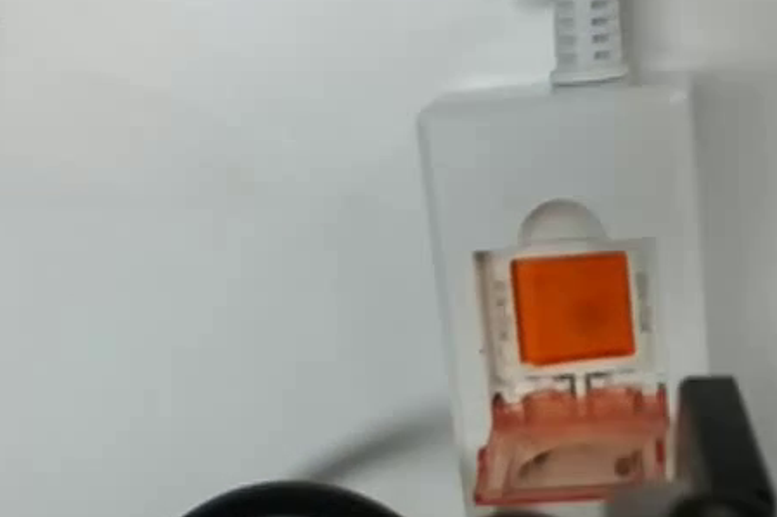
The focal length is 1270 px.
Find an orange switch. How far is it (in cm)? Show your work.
Pixel: (570, 287)
Edge pixels: (516, 312), (630, 302)
Size in the image = √((630 - 516)² + (312 - 302)²) = 114 px
Real size ≈ 2.2 cm
Distance = focal length × real size / size in the image = 1270 × 2.2 / 114 = 24.5 cm
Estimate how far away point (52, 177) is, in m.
0.28
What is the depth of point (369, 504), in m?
0.23
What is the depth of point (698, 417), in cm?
15.4
